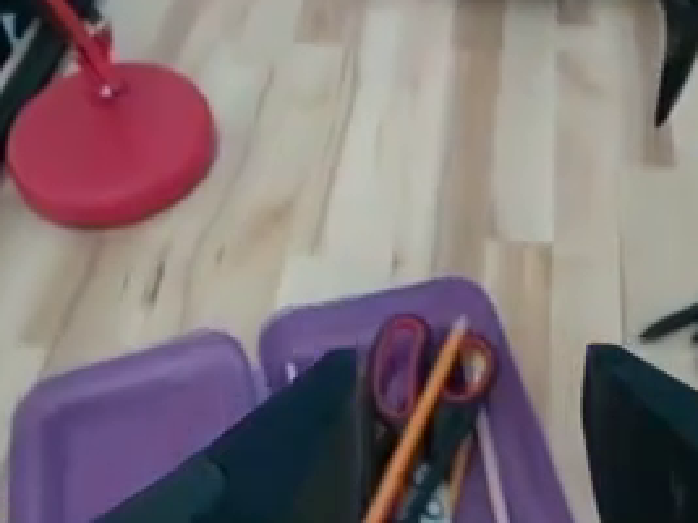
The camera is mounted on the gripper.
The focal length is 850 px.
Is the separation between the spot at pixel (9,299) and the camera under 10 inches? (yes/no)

No.

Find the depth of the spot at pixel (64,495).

Roughly 18.9 inches.

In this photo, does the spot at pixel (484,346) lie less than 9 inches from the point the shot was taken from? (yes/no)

No.

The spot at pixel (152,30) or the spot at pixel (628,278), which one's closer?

The spot at pixel (628,278).

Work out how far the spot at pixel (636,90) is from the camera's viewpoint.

Roughly 25.7 inches.

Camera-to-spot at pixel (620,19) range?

Roughly 27.9 inches.

